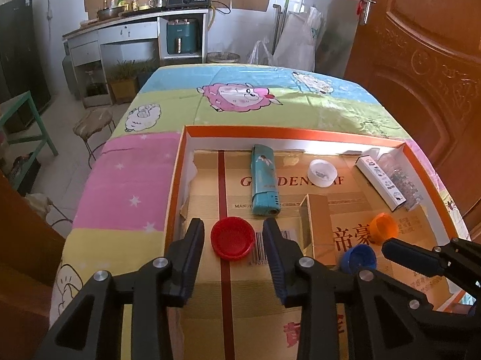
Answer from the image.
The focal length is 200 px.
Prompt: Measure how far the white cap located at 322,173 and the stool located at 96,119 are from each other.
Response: 1.130 meters

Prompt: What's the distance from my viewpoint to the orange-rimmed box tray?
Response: 0.106 meters

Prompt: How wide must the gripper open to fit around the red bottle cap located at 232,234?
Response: 0.030 meters

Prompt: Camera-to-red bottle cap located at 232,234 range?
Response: 0.139 meters

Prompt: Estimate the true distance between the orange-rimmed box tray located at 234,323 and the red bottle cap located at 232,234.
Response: 0.063 meters

